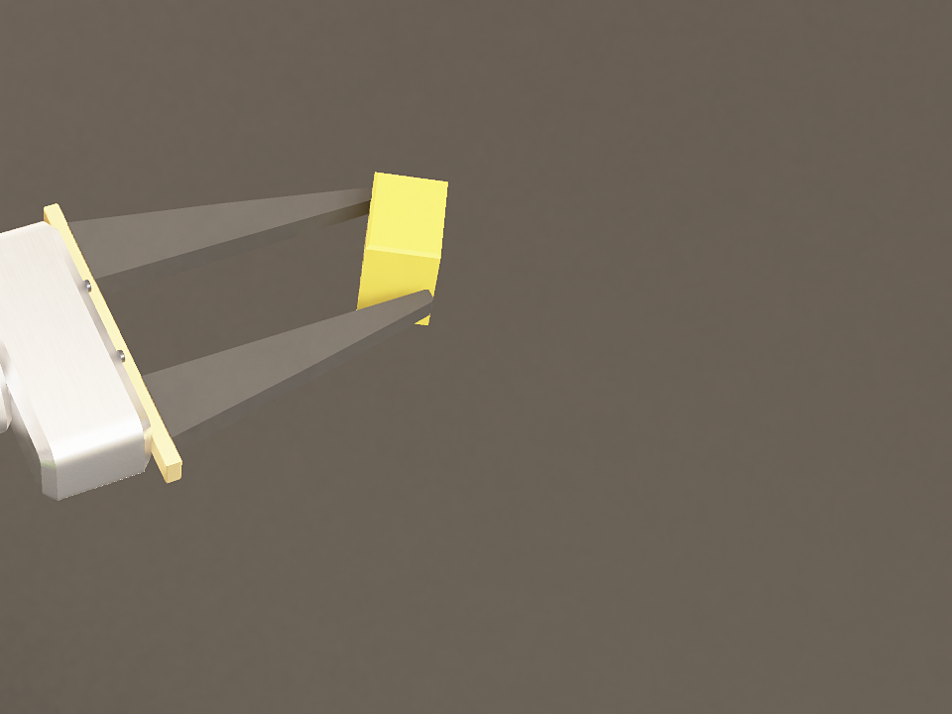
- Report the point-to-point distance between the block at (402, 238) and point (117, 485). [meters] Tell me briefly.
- About 1.42 metres, straight-line.
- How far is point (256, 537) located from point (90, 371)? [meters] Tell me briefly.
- Close to 1.39 metres.
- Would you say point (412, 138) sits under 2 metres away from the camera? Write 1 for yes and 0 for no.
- 0
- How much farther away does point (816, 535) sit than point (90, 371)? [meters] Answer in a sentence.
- Point (816, 535) is farther by 1.41 metres.
